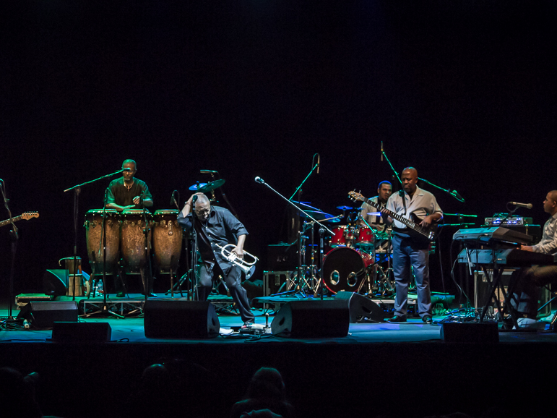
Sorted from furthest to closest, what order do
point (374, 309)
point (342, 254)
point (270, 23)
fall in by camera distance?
point (270, 23) → point (342, 254) → point (374, 309)

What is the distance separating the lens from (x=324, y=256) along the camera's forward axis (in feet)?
33.7

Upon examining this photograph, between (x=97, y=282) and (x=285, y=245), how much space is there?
363 cm

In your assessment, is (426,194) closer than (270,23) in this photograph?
Yes

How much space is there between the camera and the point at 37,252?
11.4 meters

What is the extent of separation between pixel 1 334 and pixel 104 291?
1.95 m

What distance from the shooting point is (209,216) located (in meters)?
8.24

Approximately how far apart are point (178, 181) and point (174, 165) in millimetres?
311

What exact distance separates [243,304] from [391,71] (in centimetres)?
638

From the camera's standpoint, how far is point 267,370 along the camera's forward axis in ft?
16.6

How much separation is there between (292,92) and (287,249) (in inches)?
129

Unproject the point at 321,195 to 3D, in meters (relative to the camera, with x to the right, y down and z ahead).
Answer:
(0.87, -0.27, 12.14)

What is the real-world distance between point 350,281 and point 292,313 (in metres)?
4.08

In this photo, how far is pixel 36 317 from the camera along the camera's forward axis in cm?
680

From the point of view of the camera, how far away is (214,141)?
38.7ft

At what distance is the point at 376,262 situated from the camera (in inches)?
406

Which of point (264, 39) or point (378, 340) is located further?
point (264, 39)

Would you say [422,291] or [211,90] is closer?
[422,291]

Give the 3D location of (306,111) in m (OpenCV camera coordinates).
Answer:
(0.56, -1.95, 11.92)

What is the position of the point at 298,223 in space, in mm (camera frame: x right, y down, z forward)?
(355, 271, 10867)

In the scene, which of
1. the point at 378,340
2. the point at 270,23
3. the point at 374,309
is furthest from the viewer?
the point at 270,23

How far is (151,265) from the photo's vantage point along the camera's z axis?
9.96m

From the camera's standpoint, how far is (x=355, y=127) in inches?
475
